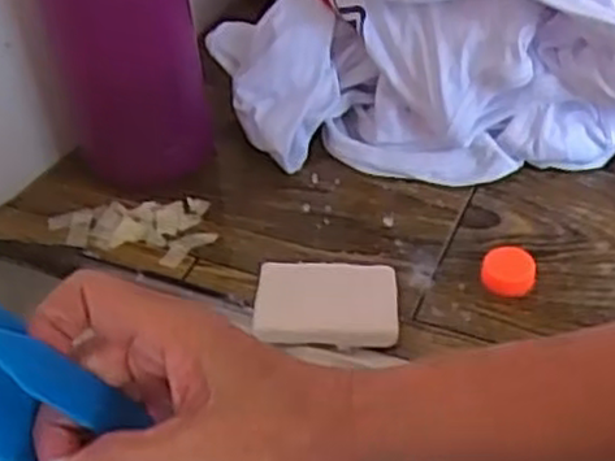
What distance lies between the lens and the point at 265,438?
0.325 m

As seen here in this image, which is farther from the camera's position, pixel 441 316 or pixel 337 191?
pixel 337 191

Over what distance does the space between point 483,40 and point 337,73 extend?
11.1 centimetres

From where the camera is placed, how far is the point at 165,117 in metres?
0.602

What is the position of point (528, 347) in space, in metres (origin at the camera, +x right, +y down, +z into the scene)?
(0.087, 0.046, 0.349)

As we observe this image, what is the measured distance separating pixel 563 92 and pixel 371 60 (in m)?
0.131

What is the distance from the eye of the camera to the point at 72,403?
13.37 inches

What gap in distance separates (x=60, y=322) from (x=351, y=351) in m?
0.195

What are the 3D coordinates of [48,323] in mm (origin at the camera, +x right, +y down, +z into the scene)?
(-96, 35, 340)

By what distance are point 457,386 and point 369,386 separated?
0.034 m

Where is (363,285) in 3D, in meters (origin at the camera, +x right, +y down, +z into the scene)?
(0.032, 0.031, 0.513)

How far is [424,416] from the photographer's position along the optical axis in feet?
1.108

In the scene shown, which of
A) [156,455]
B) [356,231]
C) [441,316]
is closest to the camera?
[156,455]

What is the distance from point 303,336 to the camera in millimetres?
491

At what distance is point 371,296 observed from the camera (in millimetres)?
503

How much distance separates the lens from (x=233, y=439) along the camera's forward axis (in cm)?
32.6

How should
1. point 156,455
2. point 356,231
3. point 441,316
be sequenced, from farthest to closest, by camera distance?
1. point 356,231
2. point 441,316
3. point 156,455

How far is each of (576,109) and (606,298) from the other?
126 millimetres

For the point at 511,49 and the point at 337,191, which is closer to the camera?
the point at 511,49

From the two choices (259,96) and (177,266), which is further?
(259,96)

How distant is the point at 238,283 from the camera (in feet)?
1.783

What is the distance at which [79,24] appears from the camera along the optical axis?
1.860ft

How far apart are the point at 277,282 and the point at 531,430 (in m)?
0.205
